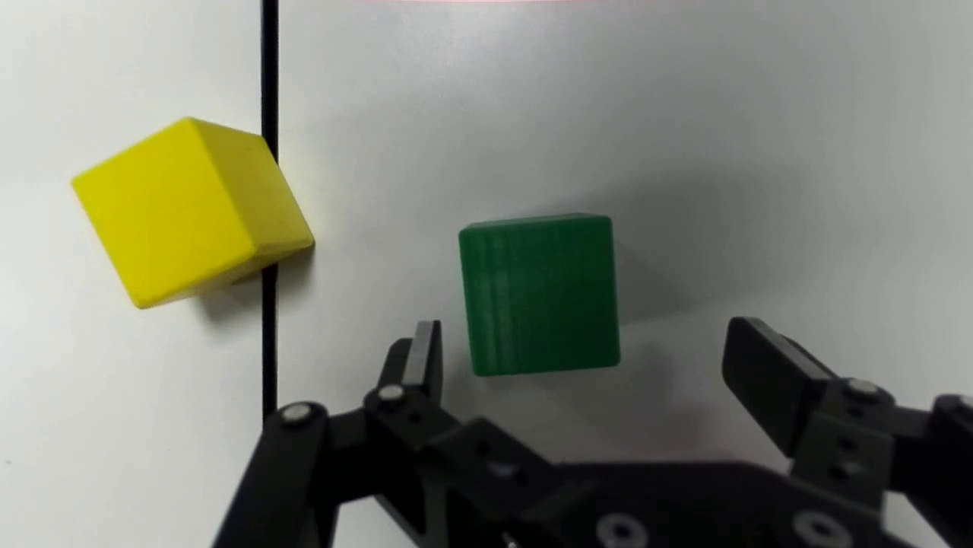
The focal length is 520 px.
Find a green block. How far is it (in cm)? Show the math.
Position in the image: (538, 259)
Edge pixels: (534, 217), (546, 371)
Span in pixels = √((546 - 534)² + (371 - 217)²) = 154 px
Real span ≈ 5.0 cm
Depth = focal length × real span / span in pixels = 520 × 5.0 / 154 = 16.9 cm
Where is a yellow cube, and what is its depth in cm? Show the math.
Position in the image: (187, 200)
Edge pixels: (107, 252), (277, 166)
Span in pixels = √((277 - 107)² + (252 - 166)²) = 191 px
Real span ≈ 6.6 cm
Depth = focal length × real span / span in pixels = 520 × 6.6 / 191 = 18.0 cm
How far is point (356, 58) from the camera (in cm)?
20.9
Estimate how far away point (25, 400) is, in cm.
23.7
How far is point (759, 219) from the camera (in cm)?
21.0
